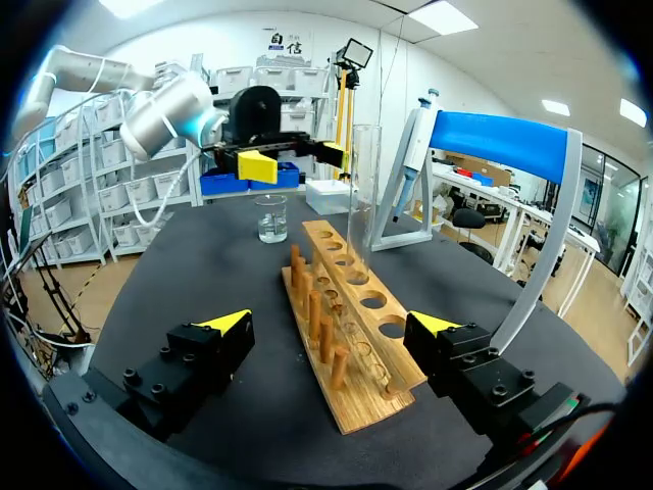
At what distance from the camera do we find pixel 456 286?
0.993ft

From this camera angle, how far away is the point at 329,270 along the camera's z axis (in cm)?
20.1

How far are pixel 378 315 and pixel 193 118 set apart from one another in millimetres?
394

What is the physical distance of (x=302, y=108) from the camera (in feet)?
4.730

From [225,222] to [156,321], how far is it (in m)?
0.339

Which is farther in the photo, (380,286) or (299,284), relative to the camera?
(299,284)

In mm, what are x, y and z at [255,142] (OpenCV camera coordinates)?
(-92, -117, 232)

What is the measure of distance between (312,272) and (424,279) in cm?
18.1

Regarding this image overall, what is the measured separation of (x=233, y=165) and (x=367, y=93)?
8.557 feet

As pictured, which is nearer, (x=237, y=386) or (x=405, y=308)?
(x=237, y=386)

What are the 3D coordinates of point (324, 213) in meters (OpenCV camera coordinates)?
(-0.016, -0.066, 0.570)

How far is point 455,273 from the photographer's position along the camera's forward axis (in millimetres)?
336

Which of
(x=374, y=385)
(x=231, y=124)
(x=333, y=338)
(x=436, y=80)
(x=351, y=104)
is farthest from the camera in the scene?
(x=436, y=80)

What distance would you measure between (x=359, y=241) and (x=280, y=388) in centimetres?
15.4

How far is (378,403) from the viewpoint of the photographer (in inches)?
5.40

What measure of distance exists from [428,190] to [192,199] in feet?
5.886

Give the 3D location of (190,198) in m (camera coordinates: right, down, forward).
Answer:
(-1.198, -0.341, 1.527)

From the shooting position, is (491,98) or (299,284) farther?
(491,98)

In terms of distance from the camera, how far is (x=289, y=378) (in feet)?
0.566

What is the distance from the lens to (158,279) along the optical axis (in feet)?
0.908

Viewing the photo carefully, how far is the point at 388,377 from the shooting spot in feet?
0.535

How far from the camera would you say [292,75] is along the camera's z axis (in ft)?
4.679

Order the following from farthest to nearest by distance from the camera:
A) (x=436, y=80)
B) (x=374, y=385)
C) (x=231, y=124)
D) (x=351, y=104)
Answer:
(x=436, y=80) > (x=351, y=104) > (x=231, y=124) > (x=374, y=385)
